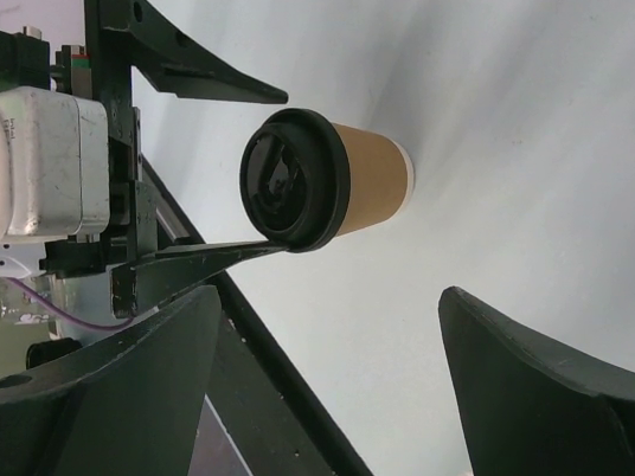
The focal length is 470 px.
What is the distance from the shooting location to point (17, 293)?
90.5 cm

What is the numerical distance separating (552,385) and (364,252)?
0.298 metres

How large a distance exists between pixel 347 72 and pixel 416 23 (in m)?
0.069

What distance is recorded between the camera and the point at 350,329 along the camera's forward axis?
1.280 ft

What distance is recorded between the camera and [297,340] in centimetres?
44.3

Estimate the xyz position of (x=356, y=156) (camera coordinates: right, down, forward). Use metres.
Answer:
(0.023, -0.047, 0.271)

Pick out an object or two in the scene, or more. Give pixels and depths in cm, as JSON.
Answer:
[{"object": "takeout coffee cup", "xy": [369, 180], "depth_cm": 27.9}]

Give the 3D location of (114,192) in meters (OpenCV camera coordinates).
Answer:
(-0.101, -0.023, 0.232)

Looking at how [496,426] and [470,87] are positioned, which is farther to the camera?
[470,87]

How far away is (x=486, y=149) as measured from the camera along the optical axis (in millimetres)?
287

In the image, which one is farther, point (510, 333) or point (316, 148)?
point (316, 148)

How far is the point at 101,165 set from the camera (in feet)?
0.479

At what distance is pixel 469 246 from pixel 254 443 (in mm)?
348

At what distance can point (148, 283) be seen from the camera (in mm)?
207

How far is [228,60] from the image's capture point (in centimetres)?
48.6

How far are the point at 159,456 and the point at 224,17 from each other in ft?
1.565

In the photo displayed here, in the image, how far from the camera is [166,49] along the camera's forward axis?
0.707 ft

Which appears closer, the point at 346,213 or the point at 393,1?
the point at 346,213
